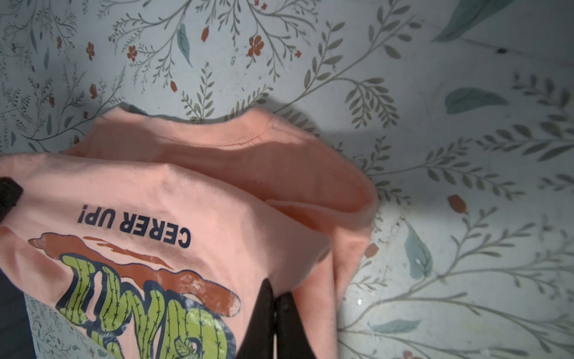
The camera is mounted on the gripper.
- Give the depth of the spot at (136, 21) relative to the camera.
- 18.7 cm
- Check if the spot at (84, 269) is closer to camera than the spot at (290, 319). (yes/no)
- no
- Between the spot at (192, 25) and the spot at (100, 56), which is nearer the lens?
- the spot at (192, 25)
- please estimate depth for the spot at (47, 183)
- 19.4 cm
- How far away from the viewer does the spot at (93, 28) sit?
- 21.5 cm
